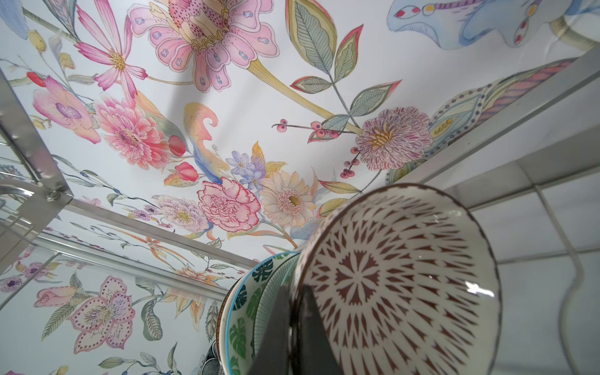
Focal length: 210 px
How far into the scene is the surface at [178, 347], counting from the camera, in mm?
623
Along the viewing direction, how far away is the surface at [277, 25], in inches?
8.2
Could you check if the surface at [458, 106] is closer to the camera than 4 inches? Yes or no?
no
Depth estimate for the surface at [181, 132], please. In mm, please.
310
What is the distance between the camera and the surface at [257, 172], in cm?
34.5
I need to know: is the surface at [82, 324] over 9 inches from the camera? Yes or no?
yes
